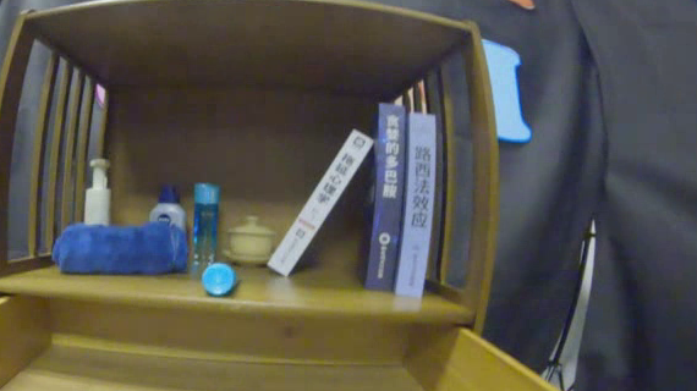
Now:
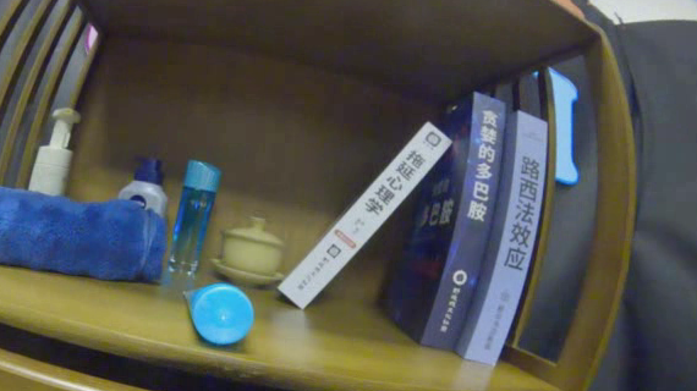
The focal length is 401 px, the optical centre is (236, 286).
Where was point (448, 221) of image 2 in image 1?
[375, 200]
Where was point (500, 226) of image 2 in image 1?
[405, 199]
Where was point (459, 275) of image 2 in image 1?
[383, 237]
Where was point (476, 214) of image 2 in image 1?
[389, 193]
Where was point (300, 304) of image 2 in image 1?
[283, 273]
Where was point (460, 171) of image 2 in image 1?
[377, 163]
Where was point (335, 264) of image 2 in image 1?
[303, 242]
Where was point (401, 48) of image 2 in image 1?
[333, 69]
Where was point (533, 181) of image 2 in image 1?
[426, 163]
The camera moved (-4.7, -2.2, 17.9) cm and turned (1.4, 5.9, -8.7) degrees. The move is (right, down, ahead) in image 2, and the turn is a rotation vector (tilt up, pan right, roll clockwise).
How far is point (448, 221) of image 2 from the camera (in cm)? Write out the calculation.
Same point in image 1: (375, 200)
Lens distortion: too large to triangulate
Depth by eye ≈ 31.1 cm
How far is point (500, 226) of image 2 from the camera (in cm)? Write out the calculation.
Same point in image 1: (405, 199)
Lens distortion: too large to triangulate
Depth by eye ≈ 26.9 cm
